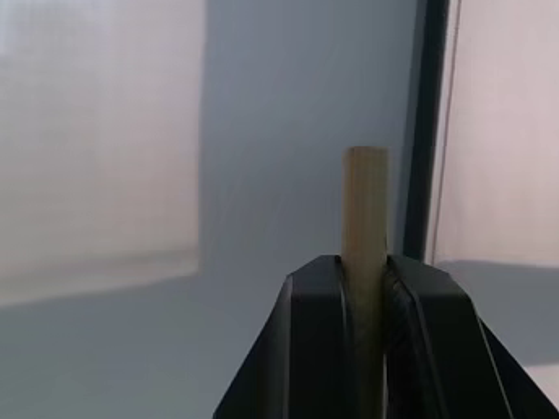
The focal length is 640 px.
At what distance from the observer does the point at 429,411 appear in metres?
0.06

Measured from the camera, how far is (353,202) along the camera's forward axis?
0.317 ft

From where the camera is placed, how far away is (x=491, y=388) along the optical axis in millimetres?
66

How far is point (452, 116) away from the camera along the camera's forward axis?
2.877ft

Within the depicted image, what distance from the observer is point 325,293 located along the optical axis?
0.257 feet

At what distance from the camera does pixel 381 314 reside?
9.1 centimetres

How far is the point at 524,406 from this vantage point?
0.215 ft
